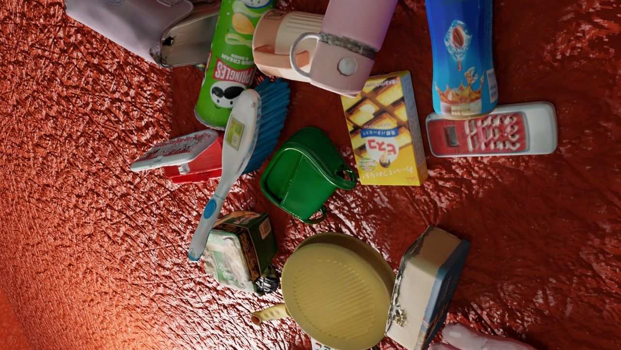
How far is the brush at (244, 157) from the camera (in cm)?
66.8
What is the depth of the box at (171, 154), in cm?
78.7
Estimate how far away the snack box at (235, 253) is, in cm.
78.1
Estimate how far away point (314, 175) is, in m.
0.620
